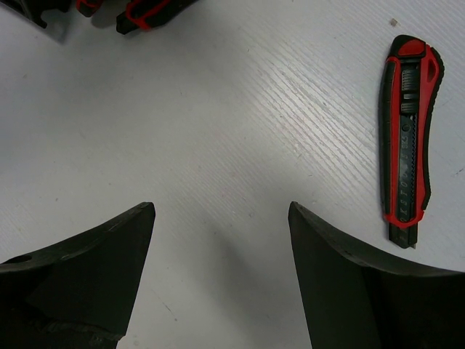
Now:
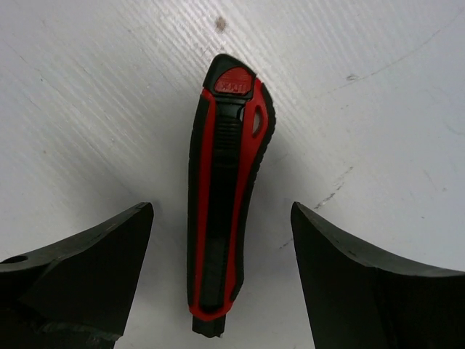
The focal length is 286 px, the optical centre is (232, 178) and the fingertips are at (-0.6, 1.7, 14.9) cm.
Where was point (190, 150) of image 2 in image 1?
[381, 97]
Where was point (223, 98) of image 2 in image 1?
[404, 59]
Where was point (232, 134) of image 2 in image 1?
[412, 80]
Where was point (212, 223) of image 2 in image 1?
[402, 146]
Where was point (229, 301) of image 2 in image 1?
[420, 211]
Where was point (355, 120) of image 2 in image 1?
out of view
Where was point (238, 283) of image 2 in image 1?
[427, 195]
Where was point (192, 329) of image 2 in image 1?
[389, 237]
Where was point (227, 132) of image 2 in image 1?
[409, 79]
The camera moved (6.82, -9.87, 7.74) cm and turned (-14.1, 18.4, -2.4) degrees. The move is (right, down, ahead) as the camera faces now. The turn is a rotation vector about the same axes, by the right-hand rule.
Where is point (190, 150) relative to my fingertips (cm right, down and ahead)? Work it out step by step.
In image 1: (381, 97)
Lens distortion: small
With the camera's turn undone = (381, 97) rotated by (14.1, -18.4, 2.4) degrees = (291, 32)
Shift in y = 32 - 150 = -118 px
Pixels from centre = 32 - 178 = -146 px
Depth = (focal length * move down - pixels from centre * move ahead) / shift = (286 * (-9.87) - (-146) * 7.74) / (-118) = (-2822.82 - (-1130.04)) / (-118) = -1692.78 / (-118) = 14.3 cm
Right of the camera = (x - centre x) * depth / focal length = (190 - 232) * 14.3 / 286 = -2.1 cm
Down from the camera = (y - centre y) * depth / focal length = (150 - 178) * 14.3 / 286 = -1.4 cm
From the fingertips = (right, down, depth) - fingertips = (-2.1, -1.4, 14.3) - (-0.6, 1.7, 14.9) = (-1.5, -3.1, -0.6) cm
Between the fingers? no
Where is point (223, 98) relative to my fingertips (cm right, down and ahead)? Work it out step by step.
In image 1: (404, 59)
Lens distortion: small
With the camera's turn undone = (404, 59) rotated by (14.1, -18.4, 2.4) degrees = (316, -5)
Shift in y = -5 - 98 = -103 px
Pixels from centre = -5 - 178 = -183 px
Depth = (focal length * move down - pixels from centre * move ahead) / shift = (286 * (-9.87) - (-183) * 7.74) / (-103) = (-2822.82 - (-1416.42)) / (-103) = -1406.4 / (-103) = 13.7 cm
Right of the camera = (x - centre x) * depth / focal length = (223 - 232) * 13.7 / 286 = -0.4 cm
Down from the camera = (y - centre y) * depth / focal length = (98 - 178) * 13.7 / 286 = -3.8 cm
From the fingertips = (right, down, depth) - fingertips = (-0.4, -3.8, 13.7) - (-0.6, 1.7, 14.9) = (0.2, -5.5, -1.2) cm
Between the fingers? no
